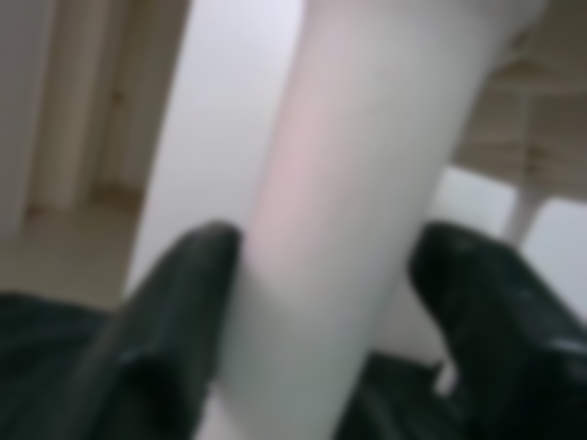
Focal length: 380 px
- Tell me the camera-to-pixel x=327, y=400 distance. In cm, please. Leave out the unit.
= 8.1
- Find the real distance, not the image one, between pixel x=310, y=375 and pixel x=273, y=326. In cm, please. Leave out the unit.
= 1.3
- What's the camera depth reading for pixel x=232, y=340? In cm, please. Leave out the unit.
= 7.9
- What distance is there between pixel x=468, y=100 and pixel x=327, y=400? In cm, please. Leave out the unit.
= 6.7
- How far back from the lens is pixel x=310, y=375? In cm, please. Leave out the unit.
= 7.7
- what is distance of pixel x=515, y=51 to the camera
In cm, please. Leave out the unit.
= 7.0
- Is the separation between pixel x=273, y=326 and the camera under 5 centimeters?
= No
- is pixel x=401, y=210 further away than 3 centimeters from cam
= Yes
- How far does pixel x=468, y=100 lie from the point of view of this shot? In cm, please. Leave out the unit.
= 6.6
